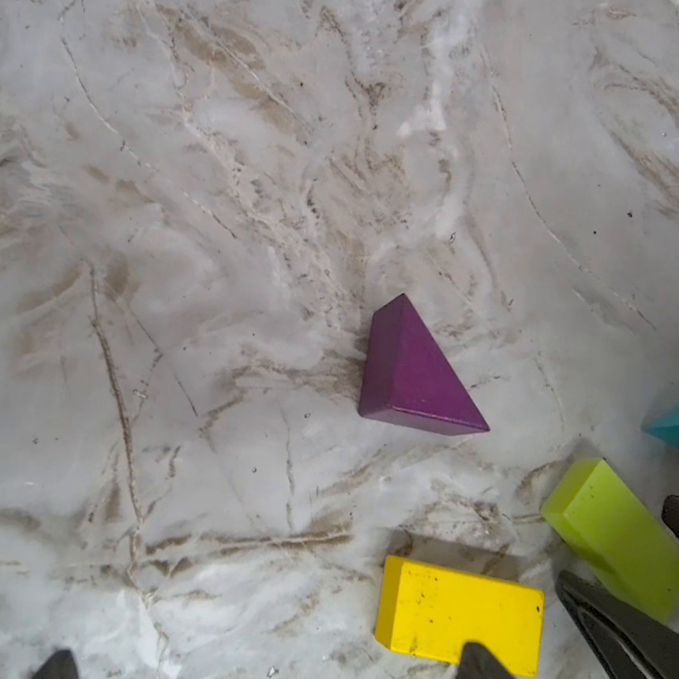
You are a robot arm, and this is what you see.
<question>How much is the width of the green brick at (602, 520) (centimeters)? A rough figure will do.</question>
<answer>3 cm or so.</answer>
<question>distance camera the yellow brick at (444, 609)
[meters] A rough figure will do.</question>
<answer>Roughly 0.20 m.</answer>
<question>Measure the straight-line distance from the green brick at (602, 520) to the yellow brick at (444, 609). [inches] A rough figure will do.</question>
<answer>They're about 3 in apart.</answer>
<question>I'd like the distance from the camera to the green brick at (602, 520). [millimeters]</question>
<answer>215 mm from the camera.</answer>
